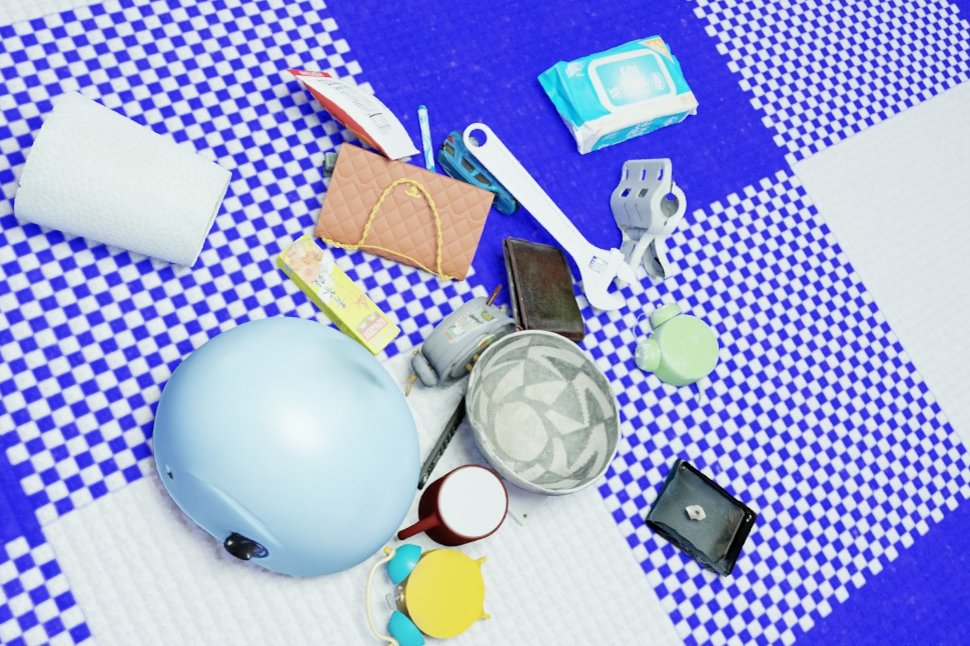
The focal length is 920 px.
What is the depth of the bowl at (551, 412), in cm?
97.4
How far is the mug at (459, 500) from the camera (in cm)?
92.2
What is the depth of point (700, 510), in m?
1.034
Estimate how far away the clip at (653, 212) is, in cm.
110.7
